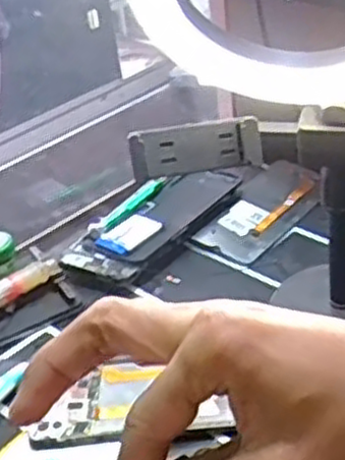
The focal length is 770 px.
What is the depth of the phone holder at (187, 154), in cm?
46.0
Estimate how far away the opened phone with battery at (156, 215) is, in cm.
67.2
